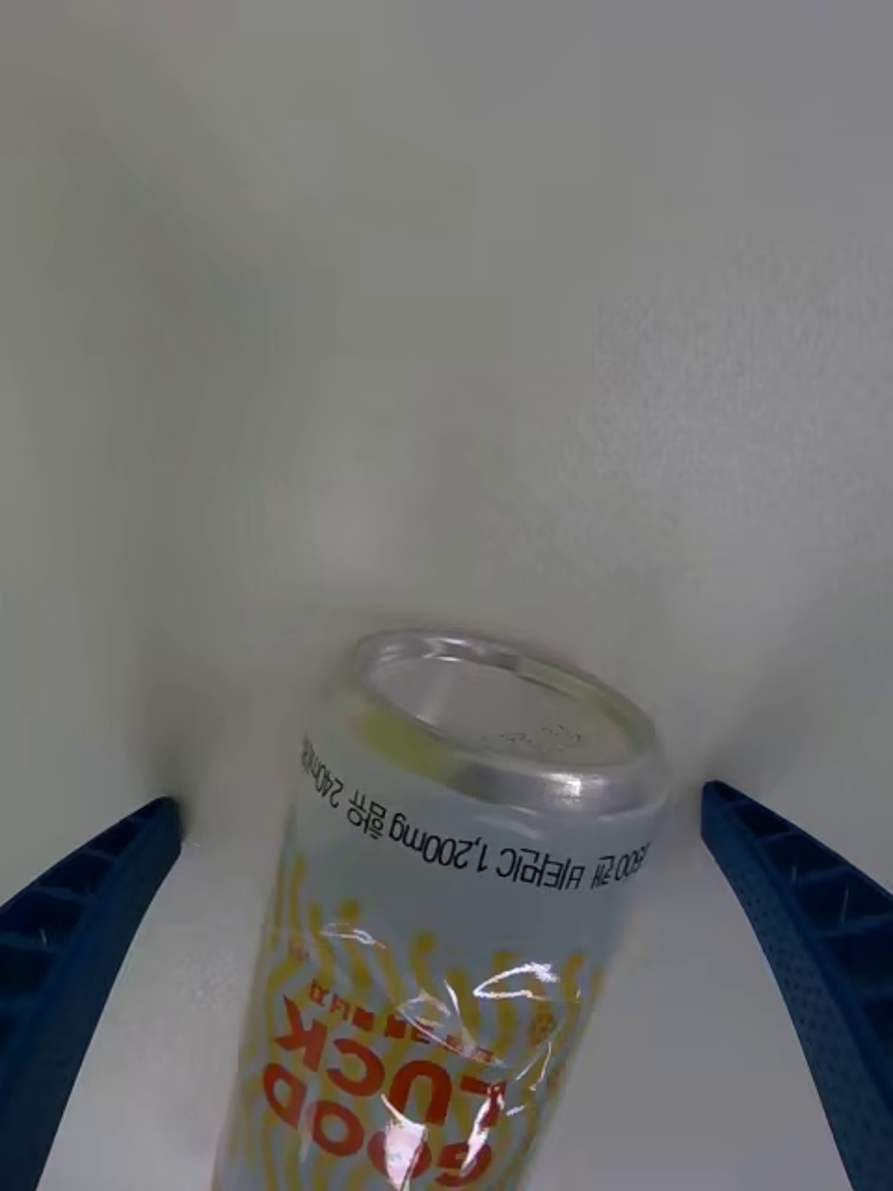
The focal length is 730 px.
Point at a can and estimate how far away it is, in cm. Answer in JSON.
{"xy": [456, 869], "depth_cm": 8.6}
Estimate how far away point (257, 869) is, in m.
0.14
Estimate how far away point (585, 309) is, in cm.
11.5
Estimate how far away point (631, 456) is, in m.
0.12
